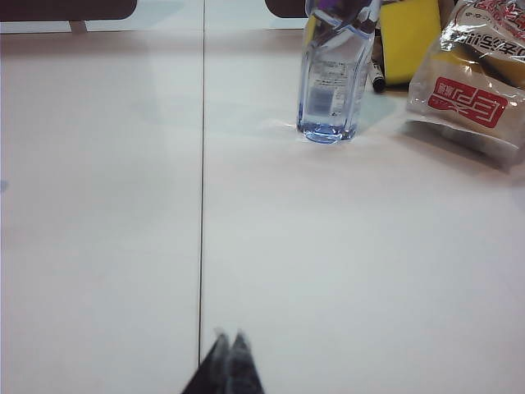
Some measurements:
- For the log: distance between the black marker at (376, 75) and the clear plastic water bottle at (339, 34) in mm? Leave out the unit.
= 167
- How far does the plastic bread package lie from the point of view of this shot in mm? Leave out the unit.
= 320
